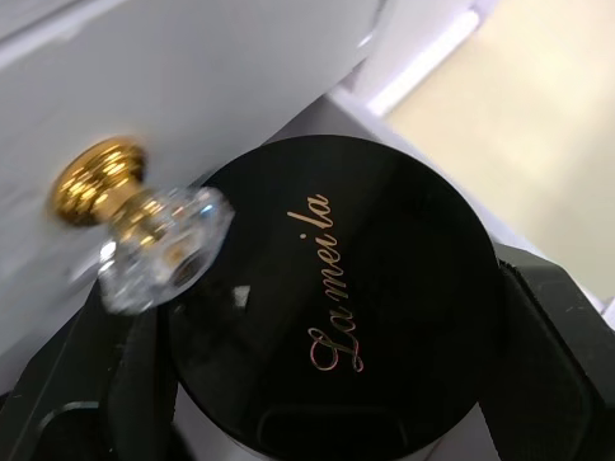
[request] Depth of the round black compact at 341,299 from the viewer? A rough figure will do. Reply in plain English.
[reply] The round black compact at 341,299 has a depth from the camera of 3 in.
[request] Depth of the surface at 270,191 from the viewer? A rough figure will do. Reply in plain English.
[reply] The surface at 270,191 has a depth from the camera of 3 in.
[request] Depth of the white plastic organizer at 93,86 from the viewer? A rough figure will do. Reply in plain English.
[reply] The white plastic organizer at 93,86 has a depth from the camera of 2 in.
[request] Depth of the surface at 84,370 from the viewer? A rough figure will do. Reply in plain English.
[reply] The surface at 84,370 has a depth from the camera of 2 in.
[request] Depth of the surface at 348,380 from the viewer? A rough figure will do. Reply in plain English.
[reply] The surface at 348,380 has a depth from the camera of 3 in.
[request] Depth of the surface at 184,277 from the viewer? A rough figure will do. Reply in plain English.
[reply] The surface at 184,277 has a depth from the camera of 3 in.
